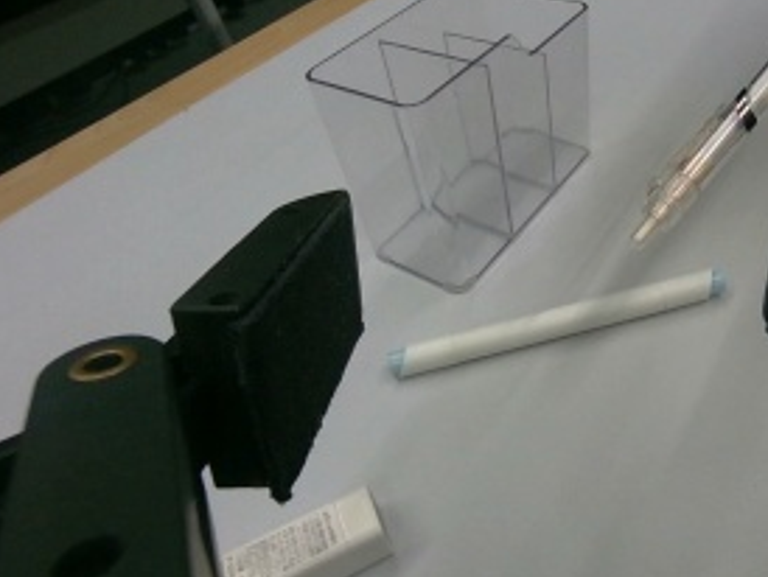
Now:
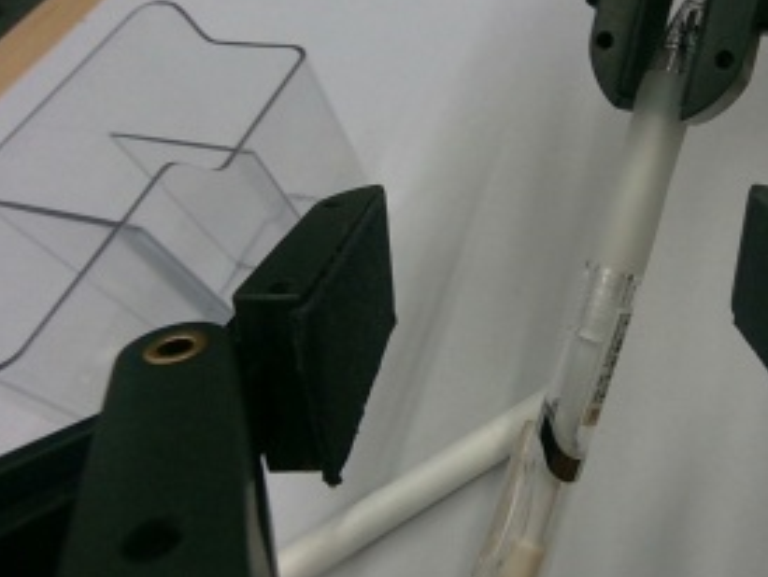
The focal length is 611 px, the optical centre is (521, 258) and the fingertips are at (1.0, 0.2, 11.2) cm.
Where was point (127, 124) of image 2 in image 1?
[458, 30]
